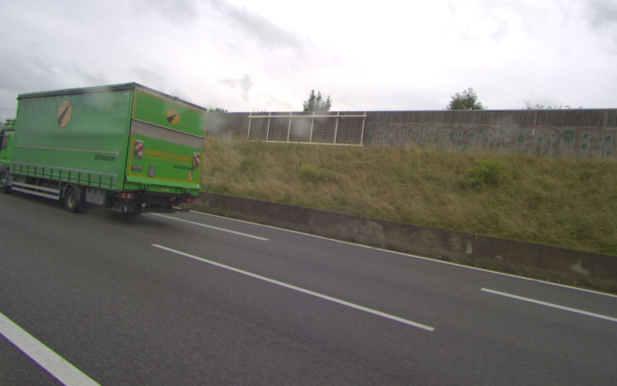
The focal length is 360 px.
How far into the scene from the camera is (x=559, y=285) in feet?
30.9

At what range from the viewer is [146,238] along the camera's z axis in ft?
28.2

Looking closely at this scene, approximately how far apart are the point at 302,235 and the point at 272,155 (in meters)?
12.1

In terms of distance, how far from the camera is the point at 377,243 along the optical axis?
1291 centimetres

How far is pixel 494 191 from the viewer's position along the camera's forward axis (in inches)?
628

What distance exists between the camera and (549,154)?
17.2 metres

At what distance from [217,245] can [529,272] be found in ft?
29.8

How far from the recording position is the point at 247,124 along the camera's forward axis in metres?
30.0

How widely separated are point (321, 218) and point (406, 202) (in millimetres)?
4668

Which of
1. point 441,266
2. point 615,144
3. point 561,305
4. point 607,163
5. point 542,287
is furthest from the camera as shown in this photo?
point 615,144

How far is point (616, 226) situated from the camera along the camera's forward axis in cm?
1248

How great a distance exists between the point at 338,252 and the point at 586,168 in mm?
13328

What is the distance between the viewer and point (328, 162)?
2147cm

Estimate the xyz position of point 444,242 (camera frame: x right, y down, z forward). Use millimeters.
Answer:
(4600, 1596, 11908)

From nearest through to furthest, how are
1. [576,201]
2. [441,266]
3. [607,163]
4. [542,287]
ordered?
[542,287]
[441,266]
[576,201]
[607,163]

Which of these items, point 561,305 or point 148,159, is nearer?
point 561,305

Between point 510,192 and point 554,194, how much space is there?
1.63 m

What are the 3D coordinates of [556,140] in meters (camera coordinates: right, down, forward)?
(12.94, -2.66, 18.23)

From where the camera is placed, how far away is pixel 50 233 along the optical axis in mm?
7648

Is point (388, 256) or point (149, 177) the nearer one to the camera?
point (149, 177)

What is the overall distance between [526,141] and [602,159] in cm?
341

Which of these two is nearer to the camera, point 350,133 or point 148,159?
point 148,159

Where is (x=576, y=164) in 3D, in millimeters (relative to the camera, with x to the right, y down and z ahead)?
(12442, -1254, 16218)
